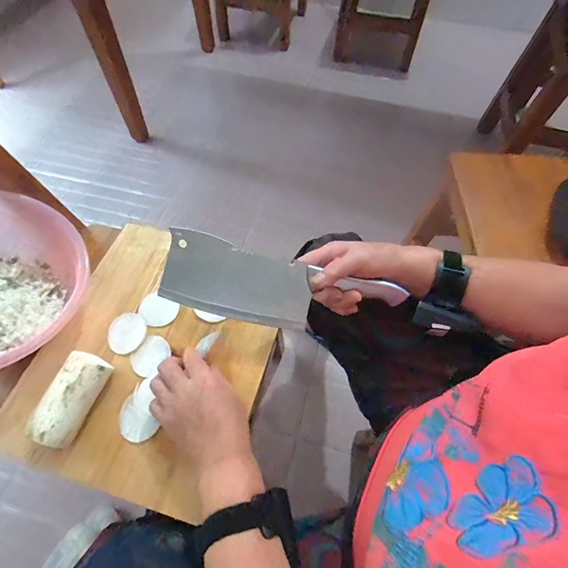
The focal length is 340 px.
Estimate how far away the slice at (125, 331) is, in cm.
47.3
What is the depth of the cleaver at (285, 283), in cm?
42.1
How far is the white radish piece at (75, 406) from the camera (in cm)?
40.5
